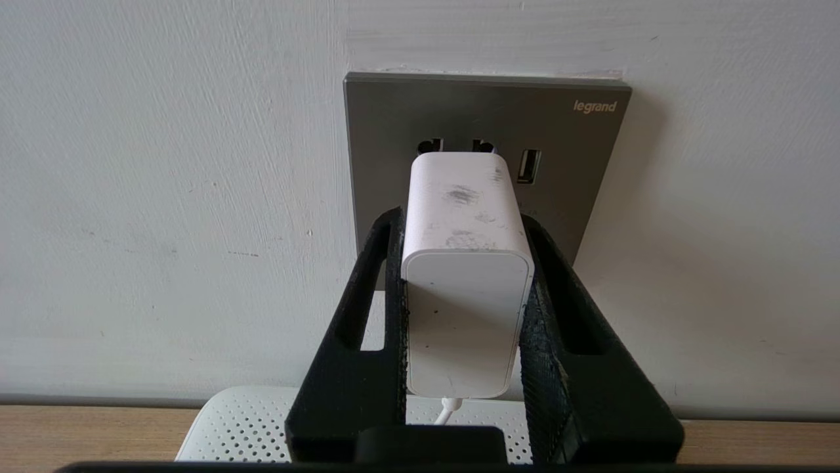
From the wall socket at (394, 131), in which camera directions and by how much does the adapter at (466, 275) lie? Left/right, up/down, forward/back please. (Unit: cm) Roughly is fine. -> 2 centimeters to the right / 4 centimeters down / 3 centimeters back.
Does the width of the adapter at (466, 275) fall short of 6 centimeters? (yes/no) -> Yes.
